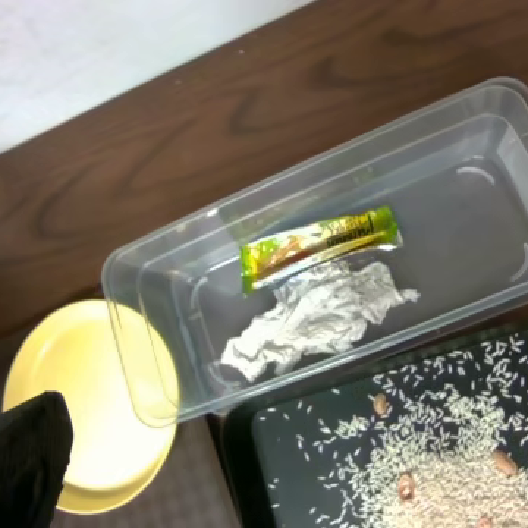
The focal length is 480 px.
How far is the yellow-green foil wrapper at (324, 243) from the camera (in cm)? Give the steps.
Actual size ≈ 13.3 cm
Edge pixels: (242, 269), (394, 222)
Size in pixels = √((394 − 242)² + (269 − 222)²) = 159 px
Distance from the camera = focal length × actual size ÷ size in pixels = 480 × 13.3 ÷ 159 = 40.2 cm
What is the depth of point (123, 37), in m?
0.44
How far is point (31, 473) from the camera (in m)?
0.08
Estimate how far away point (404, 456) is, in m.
0.37
